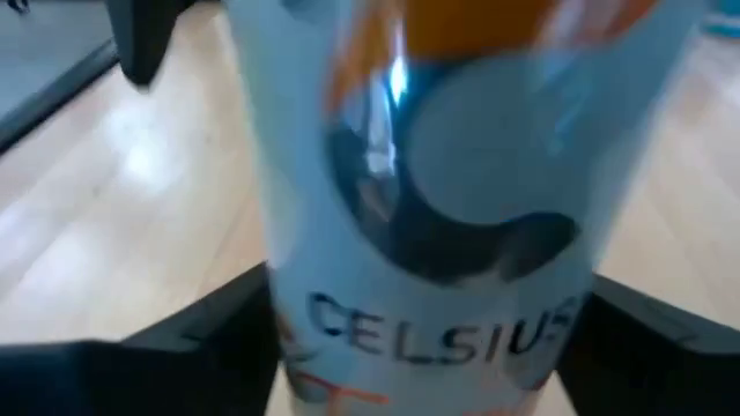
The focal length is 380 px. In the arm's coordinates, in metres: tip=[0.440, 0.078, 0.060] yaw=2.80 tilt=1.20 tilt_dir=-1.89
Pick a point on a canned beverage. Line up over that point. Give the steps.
Canned beverage: pixel (451, 113)
Spot straight below the gripper: (400, 367)
Offset right in the image ~ 0.001 m
Offset up in the image ~ -0.025 m (measured in the arm's xy plane; from this camera angle, the point appears above the landing spot)
Image right, in the arm's axes = (cos(yaw), sin(yaw)) = (cos(2.80), sin(2.80)) = (-0.942, 0.335)
Image up, in the arm's axes = (-sin(yaw), cos(yaw)) = (-0.335, -0.942)
Move = offset right * image right + offset up * image up = 0.001 * (-0.942, 0.335) + (-0.025) * (-0.335, -0.942) = (0.007, 0.024) m
New position = tip + move = (0.440, 0.078) + (0.007, 0.024) = (0.447, 0.102) m
Distance to move = sqrt(0.007**2 + 0.024**2) = 0.025 m
Lined up already (within 0.02 m)? 0.025 >= 0.02, so no
